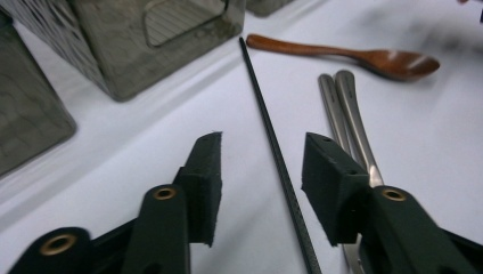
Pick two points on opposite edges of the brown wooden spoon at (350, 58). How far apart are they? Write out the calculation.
Physical size ~ 17.5 cm
Edges: (248, 45), (435, 70)
Size in pixels = sqrt((435 - 248)**2 + (70 - 45)**2) = 189 px
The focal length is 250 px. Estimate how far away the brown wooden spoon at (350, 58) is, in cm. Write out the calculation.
Depth = focal length * physical size / size in pixels = 250 * 17.5 / 189 = 23.1 cm
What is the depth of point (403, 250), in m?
0.050
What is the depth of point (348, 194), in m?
0.072
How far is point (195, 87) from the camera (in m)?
0.205
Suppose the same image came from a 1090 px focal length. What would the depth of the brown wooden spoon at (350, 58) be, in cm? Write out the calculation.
Depth = focal length * physical size / size in pixels = 1090 * 17.5 / 189 = 100.9 cm
